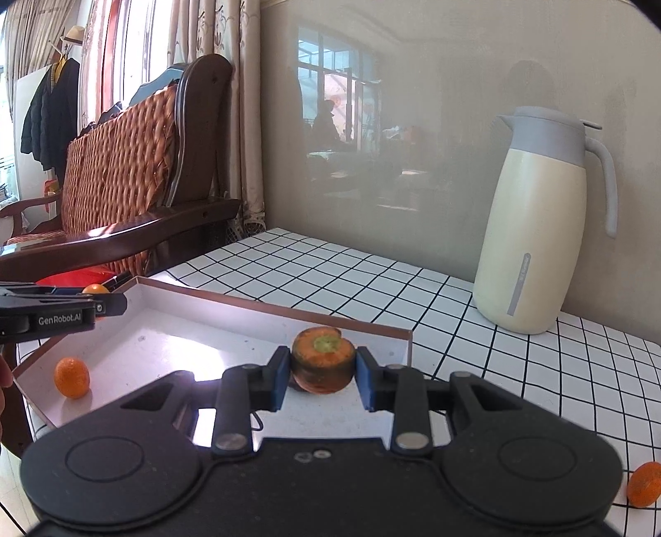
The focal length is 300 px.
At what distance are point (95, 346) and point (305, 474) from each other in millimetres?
341

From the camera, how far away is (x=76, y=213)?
3.425 feet

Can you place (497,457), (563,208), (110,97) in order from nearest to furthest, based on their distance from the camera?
(497,457) → (563,208) → (110,97)

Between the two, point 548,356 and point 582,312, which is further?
point 582,312

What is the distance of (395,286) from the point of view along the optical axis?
1.423 feet

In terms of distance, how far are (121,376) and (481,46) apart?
0.635m

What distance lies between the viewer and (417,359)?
297mm

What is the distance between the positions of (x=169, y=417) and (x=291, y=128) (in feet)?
2.062

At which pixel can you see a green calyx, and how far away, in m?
(327, 343), 0.133 m

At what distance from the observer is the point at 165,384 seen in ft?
0.253

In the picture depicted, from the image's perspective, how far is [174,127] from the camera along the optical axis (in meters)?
0.531

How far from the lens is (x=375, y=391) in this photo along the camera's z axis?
96mm

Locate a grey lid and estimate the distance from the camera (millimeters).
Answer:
(549, 127), 233 millimeters

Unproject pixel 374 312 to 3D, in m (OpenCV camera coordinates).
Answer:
(0.062, 0.039, 0.375)

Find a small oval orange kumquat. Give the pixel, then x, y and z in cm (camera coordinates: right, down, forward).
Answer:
(72, 377), at (-22.8, 8.9, 20.1)

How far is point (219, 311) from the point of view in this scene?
31.6 centimetres

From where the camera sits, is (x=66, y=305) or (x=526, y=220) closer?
(x=66, y=305)

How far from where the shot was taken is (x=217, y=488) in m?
0.043

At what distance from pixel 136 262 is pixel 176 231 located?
188mm

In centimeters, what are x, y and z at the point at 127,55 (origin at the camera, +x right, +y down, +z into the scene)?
(-118.5, -136.2, 119.8)
